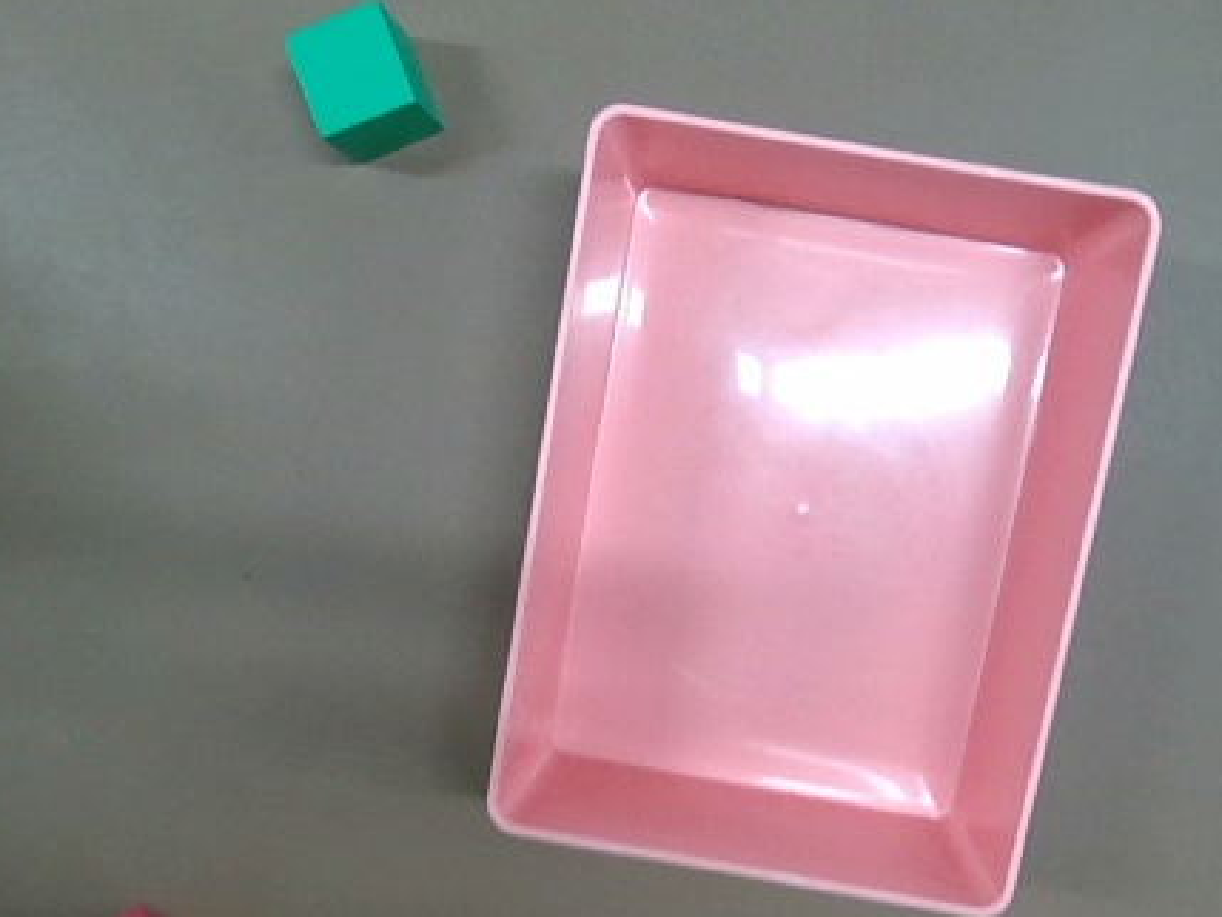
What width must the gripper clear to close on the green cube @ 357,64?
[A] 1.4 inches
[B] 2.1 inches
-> B
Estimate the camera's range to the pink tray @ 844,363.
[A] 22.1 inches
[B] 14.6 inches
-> A
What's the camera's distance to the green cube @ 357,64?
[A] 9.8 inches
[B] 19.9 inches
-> B
